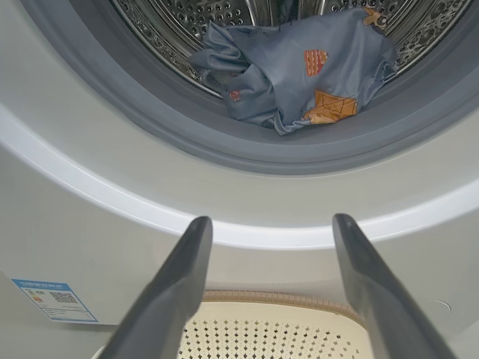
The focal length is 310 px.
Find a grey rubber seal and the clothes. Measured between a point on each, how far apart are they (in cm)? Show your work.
Grey rubber seal: at (146, 105), depth ≈ 21.9 cm
Clothes: at (297, 74), depth ≈ 23.8 cm
Gap across the image ≈ 11.3 cm
Depth gap = 23.8 - 21.9 = 1.9 cm
Distance = √(gap across the image² + depth gap²) = √(11.3² + 1.9²) = 11.5 cm
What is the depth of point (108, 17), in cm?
20.6
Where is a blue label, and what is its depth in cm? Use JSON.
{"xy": [54, 301], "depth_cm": 38.7}
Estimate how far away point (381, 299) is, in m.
0.07
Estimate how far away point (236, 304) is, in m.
0.34
